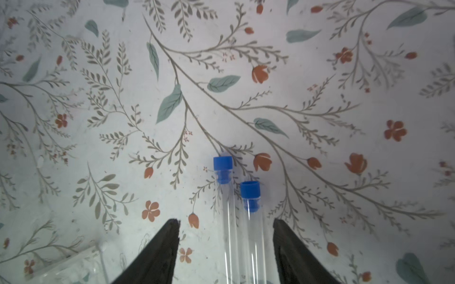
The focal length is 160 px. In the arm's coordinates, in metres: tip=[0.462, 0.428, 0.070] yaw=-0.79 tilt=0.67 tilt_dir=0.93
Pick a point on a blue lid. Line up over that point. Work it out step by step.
Blue lid: at (221, 162)
Where the gripper would land: (229, 211)
Gap right in the image ~ -0.004 m
Gap up in the image ~ 0.038 m
Image right, in the arm's axes = (cos(yaw), sin(yaw)) = (cos(-0.79), sin(-0.79)) = (0.704, -0.710)
Image up, in the arm's axes = (-sin(yaw), cos(yaw)) = (0.710, 0.704)
Move = gap right * image right + gap up * image up = -0.004 * (0.704, -0.710) + 0.038 * (0.710, 0.704) = (0.024, 0.030) m
New position = tip + move = (0.462, 0.428) + (0.024, 0.030) = (0.486, 0.458) m
Length of the move = sqrt(0.024**2 + 0.030**2) = 0.038 m
Lined up to begin with (within 0.02 m)? 0.038 >= 0.02, so no
